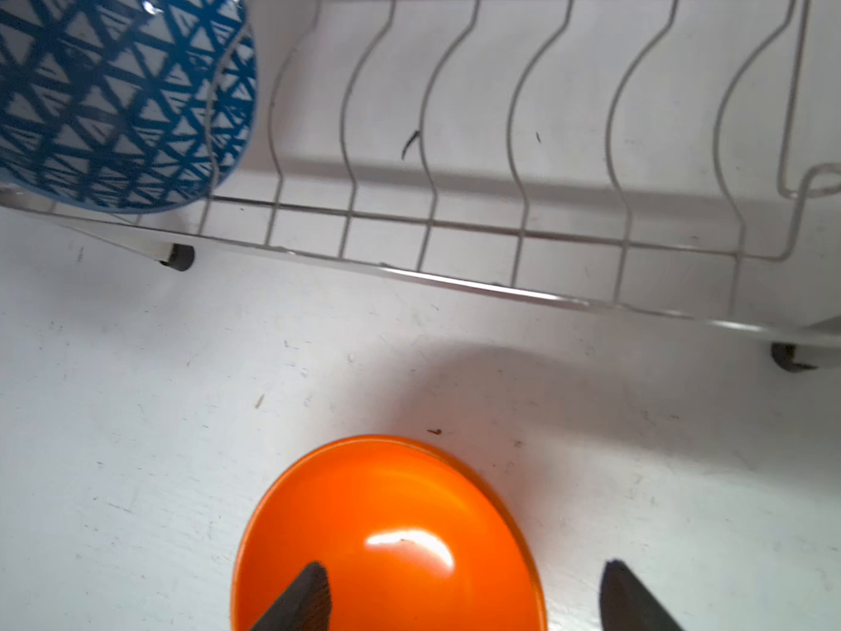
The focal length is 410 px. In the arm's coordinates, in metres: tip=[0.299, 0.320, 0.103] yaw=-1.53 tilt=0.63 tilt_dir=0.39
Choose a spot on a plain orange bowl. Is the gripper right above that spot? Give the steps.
Plain orange bowl: pixel (378, 507)
Going straight down, the gripper lands at: (495, 523)
Offset right in the picture ~ -0.048 m
Offset up in the picture ~ 0.001 m
Picture right, in the arm's axes = (cos(yaw), sin(yaw)) = (cos(-1.53), sin(-1.53)) = (0.041, -0.999)
Picture up, in the arm's axes = (-sin(yaw), cos(yaw)) = (0.999, 0.041)
Move = offset right * picture right + offset up * picture up = -0.048 * (0.041, -0.999) + 0.001 * (0.999, 0.041) = (-0.001, 0.048) m
New position = tip + move = (0.299, 0.320) + (-0.001, 0.048) = (0.298, 0.368) m
Length of the move = sqrt((-0.001)**2 + 0.048**2) = 0.048 m
Lined up (within 0.02 m)? 0.048 >= 0.02, so no
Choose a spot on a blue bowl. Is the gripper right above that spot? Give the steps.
Blue bowl: pixel (61, 86)
Going straight down, the gripper lands at: (495, 523)
Offset right in the picture ~ -0.160 m
Offset up in the picture ~ 0.153 m
Picture right, in the arm's axes = (cos(yaw), sin(yaw)) = (cos(-1.53), sin(-1.53)) = (0.041, -0.999)
Picture up, in the arm's axes = (-sin(yaw), cos(yaw)) = (0.999, 0.041)
Move = offset right * picture right + offset up * picture up = -0.160 * (0.041, -0.999) + 0.153 * (0.999, 0.041) = (0.146, 0.166) m
New position = tip + move = (0.299, 0.320) + (0.146, 0.166) = (0.445, 0.486) m
Length of the move = sqrt(0.146**2 + 0.166**2) = 0.221 m
Lined up (within 0.02 m)? 0.221 >= 0.02, so no
